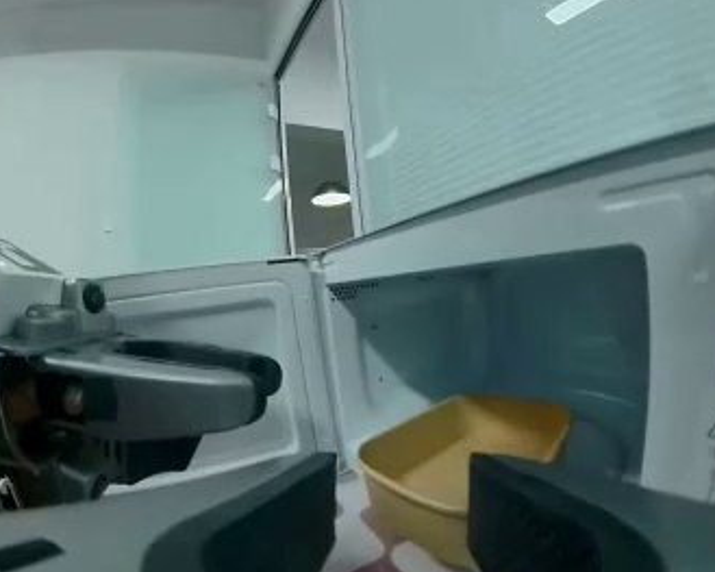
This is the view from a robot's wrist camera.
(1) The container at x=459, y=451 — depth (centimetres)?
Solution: I'd say 26.7 cm.
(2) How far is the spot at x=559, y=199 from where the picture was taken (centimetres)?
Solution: Roughly 11.6 cm from the viewpoint.
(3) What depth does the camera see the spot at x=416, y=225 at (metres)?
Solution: About 0.200 m from the camera.
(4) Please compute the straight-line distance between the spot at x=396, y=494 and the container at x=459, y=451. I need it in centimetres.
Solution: The distance is about 12.5 cm.
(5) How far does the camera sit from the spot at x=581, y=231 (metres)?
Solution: About 0.110 m.
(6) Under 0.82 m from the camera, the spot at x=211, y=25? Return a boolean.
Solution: false
